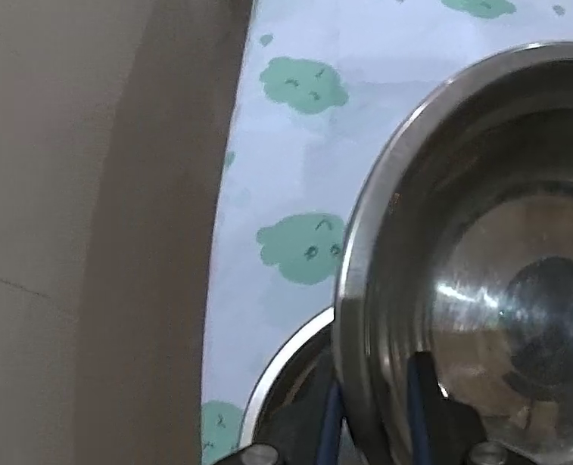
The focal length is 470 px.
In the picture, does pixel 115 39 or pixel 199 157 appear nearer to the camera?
pixel 115 39

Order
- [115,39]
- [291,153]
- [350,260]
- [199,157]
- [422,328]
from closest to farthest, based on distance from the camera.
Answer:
[350,260] < [422,328] < [291,153] < [115,39] < [199,157]

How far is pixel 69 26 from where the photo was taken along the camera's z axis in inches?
18.93

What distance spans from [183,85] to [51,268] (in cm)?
47.9

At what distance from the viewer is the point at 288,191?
295mm

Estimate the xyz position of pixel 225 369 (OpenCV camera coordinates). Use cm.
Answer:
(-3.8, 8.0, 26.7)

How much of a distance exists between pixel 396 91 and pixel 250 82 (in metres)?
0.106

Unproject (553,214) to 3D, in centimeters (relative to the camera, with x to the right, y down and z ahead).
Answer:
(10.0, -0.8, 15.4)

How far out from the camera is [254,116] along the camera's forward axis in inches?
12.58

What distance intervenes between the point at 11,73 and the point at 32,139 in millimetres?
76

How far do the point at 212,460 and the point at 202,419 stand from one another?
0.084 ft

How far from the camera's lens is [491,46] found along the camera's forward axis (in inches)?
11.95

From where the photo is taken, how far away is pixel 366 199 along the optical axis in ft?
0.369

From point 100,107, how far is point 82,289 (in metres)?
0.232

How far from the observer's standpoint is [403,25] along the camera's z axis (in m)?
0.324

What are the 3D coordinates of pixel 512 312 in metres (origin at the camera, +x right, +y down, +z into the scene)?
(0.083, 0.030, 0.154)

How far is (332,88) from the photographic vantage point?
1.031 feet

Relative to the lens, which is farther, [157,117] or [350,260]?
[157,117]

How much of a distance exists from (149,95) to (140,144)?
86mm

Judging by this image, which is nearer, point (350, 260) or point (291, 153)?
point (350, 260)

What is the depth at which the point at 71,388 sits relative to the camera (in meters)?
0.475

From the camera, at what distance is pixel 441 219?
0.487 feet

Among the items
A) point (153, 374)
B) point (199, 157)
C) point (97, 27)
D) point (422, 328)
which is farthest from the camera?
point (199, 157)
